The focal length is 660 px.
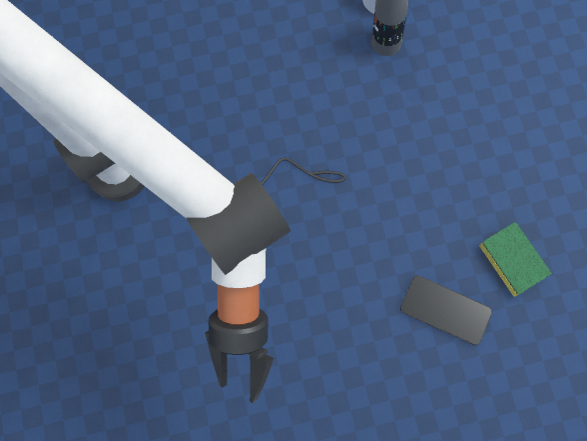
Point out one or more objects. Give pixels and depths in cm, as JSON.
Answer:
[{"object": "phone", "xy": [446, 310], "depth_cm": 117.5}, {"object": "sponge", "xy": [515, 259], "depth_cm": 116.5}, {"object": "bottle", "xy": [390, 14], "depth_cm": 117.7}]

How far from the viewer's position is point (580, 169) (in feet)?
4.04

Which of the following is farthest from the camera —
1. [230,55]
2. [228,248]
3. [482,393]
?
[230,55]

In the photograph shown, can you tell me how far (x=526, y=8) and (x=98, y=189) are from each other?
924mm

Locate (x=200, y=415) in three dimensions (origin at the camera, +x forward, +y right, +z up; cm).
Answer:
(116.8, -16.3, -34.2)

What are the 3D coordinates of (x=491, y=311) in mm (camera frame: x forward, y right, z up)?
(1169, 357, -164)

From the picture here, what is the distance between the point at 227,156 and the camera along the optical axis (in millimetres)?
1286

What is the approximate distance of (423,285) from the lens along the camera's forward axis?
3.901 ft

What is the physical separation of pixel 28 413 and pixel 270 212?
0.70 m

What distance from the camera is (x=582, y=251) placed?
3.912 feet

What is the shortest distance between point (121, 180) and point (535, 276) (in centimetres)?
77.6

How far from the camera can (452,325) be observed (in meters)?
1.17

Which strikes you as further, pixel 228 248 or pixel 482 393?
pixel 482 393

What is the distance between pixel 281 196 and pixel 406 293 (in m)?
0.30

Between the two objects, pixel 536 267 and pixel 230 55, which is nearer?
pixel 536 267

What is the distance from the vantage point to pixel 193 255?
48.87 inches

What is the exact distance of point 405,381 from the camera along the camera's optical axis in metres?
1.16

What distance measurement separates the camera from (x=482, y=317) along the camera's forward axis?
1.17 meters
